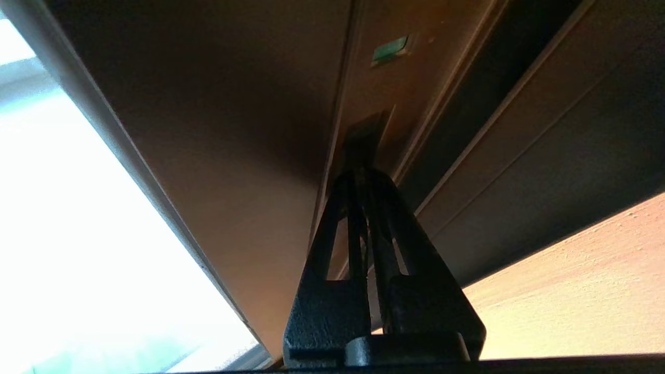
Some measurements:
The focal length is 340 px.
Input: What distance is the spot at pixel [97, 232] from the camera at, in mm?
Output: 1151 millimetres.
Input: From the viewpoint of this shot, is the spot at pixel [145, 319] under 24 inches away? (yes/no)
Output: No.
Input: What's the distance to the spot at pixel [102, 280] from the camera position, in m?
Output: 1.088 metres.
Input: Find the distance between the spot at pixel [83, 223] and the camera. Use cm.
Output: 115.7 centimetres.
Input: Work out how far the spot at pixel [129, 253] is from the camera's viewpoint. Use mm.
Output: 1141 millimetres.
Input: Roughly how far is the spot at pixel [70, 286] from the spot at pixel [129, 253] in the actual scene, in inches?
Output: 7.4 inches.
